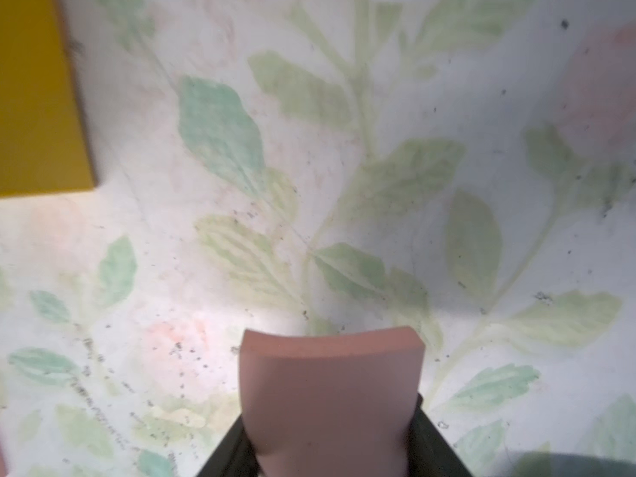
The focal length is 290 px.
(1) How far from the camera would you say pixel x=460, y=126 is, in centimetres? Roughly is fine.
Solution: 12 cm
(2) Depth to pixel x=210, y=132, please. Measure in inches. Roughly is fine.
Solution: 5 in
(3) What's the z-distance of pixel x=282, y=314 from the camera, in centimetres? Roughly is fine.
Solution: 14 cm
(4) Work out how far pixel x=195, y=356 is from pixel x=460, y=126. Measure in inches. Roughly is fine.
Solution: 6 in
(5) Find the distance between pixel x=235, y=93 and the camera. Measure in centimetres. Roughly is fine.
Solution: 12 cm
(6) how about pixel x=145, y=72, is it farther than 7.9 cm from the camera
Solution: yes
